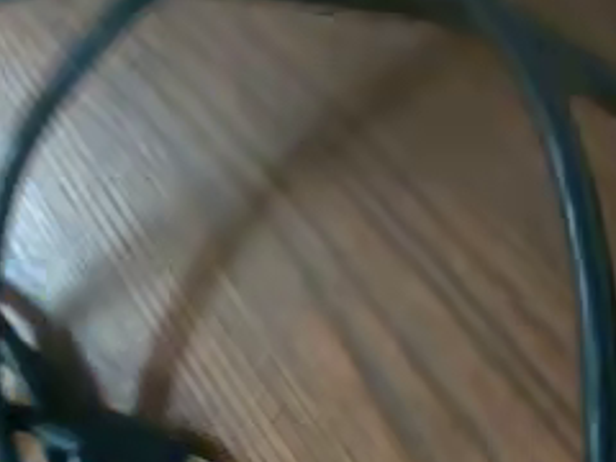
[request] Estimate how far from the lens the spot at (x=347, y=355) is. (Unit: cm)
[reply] 15.5 cm.
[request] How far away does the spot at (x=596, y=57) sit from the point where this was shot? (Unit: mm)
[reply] 149 mm.
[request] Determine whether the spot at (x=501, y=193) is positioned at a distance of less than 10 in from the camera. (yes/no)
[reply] Yes.
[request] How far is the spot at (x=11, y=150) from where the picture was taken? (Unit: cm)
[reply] 19.2 cm.
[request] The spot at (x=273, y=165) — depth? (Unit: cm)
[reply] 16.8 cm.
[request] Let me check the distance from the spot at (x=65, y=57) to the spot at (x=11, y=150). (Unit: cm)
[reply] 2.5 cm.
